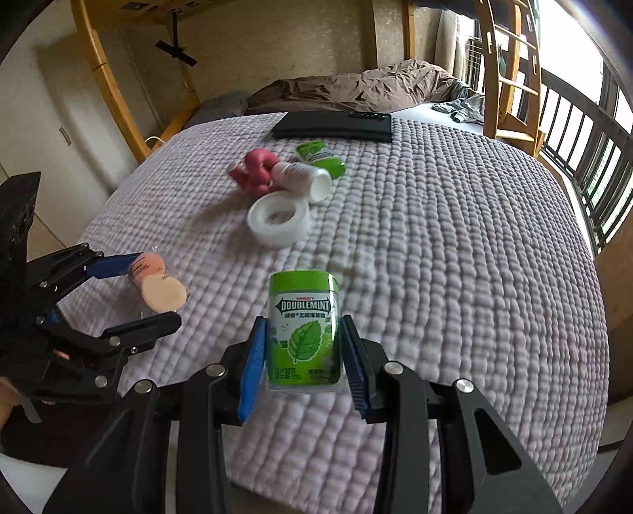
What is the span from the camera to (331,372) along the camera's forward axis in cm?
9.5

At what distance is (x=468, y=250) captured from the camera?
0.164 meters

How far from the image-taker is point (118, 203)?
0.995 ft

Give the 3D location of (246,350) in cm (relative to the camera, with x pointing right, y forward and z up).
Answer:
(-2.1, 8.4, -3.1)

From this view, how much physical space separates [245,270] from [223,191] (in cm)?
11.0

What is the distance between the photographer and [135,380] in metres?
0.144

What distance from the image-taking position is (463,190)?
19.9cm

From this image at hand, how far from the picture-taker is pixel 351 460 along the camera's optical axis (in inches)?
4.10

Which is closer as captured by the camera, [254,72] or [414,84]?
[414,84]

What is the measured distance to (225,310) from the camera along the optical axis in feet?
0.557

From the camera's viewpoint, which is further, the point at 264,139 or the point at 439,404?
the point at 264,139

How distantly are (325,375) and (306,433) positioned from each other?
0.056 meters

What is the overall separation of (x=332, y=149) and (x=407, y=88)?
169.6cm

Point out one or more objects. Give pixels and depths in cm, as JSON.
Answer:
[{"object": "white tape roll", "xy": [277, 220], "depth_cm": 20.7}, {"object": "white pill bottle", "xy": [302, 180], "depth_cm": 19.2}, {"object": "green Doublemint tub", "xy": [303, 330], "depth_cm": 10.3}, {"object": "flat black case", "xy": [334, 126], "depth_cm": 27.0}, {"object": "rumpled brown duvet", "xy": [356, 89], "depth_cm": 131.6}]

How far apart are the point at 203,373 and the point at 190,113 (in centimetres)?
201.2

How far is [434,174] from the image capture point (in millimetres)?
214

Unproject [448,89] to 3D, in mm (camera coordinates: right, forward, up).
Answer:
(1054, 1189, 1296)

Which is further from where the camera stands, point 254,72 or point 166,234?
point 254,72
